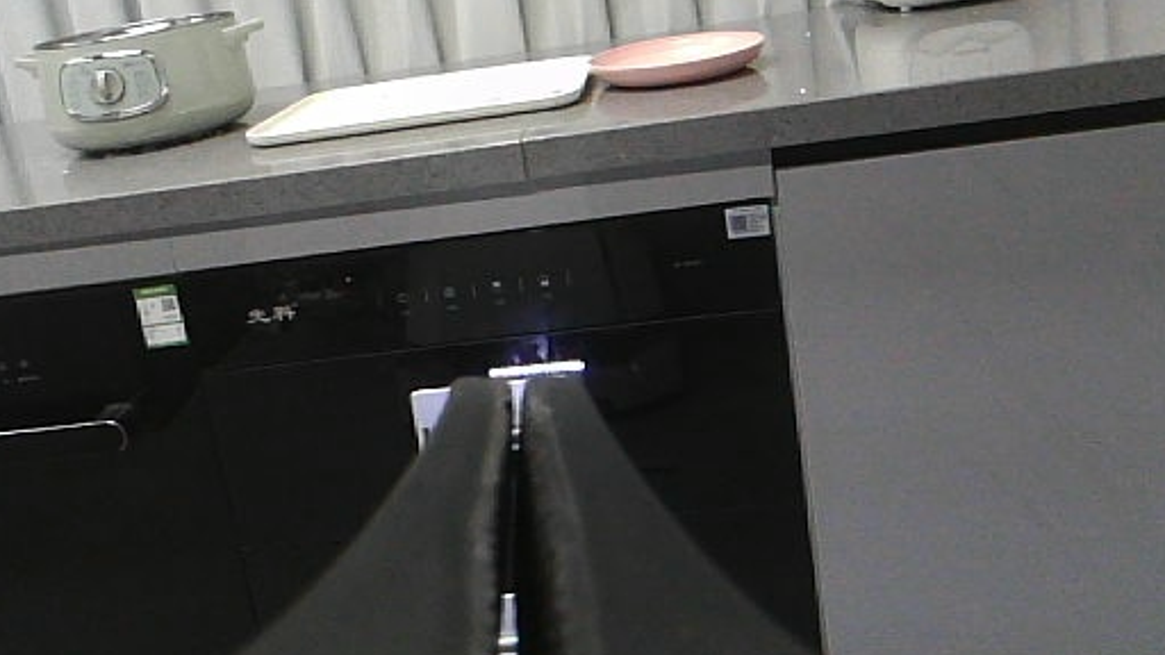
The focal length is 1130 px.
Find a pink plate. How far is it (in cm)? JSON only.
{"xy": [692, 55], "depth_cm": 126.9}
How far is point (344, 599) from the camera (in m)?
0.075
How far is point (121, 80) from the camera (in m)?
1.260
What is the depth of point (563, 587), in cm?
7.4
